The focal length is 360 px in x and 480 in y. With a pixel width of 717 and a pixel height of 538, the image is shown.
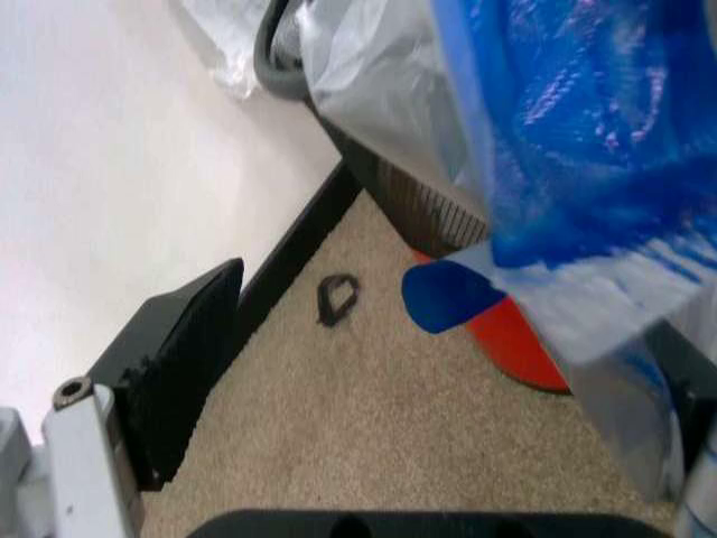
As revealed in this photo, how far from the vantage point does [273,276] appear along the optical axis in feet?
1.709

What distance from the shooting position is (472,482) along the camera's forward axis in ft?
0.993

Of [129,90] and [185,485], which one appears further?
[185,485]

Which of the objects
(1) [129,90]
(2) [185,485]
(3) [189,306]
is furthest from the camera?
(2) [185,485]

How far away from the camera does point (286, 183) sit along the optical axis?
19.07 inches

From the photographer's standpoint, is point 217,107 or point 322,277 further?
point 322,277

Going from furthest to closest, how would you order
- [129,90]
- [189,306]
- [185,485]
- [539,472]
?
[185,485] > [129,90] > [539,472] > [189,306]

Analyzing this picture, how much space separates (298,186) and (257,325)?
0.166m

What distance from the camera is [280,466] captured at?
0.417 metres

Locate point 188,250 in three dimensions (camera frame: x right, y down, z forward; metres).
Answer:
(-0.207, -0.021, 0.454)

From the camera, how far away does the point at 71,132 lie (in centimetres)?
35.8

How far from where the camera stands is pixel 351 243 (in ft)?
1.676

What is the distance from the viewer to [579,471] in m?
0.268

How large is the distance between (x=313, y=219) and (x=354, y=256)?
0.244ft

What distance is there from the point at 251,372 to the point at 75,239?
0.779 feet

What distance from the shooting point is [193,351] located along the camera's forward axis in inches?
3.64

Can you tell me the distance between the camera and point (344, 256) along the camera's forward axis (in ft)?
1.665

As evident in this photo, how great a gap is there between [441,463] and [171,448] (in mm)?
283

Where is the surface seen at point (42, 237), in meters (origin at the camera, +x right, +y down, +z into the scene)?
(-0.325, -0.028, 0.377)

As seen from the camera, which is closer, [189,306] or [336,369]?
[189,306]

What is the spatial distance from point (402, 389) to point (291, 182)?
0.822 ft

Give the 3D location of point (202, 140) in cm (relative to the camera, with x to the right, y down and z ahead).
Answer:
(-17.5, -11.3, 41.6)

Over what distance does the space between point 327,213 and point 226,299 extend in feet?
1.386
